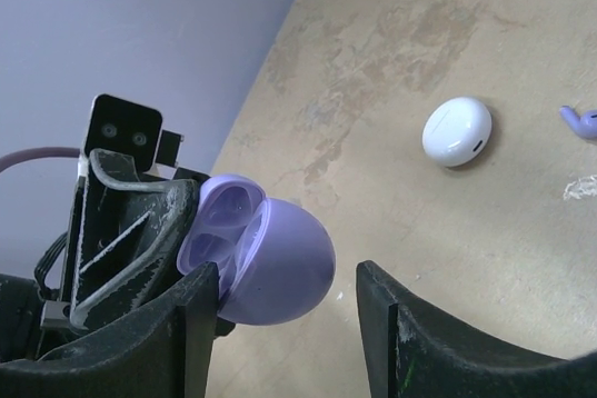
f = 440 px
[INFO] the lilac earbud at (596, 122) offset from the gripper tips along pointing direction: 105 millimetres
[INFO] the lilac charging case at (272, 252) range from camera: 136 millimetres
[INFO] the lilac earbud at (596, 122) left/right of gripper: Right
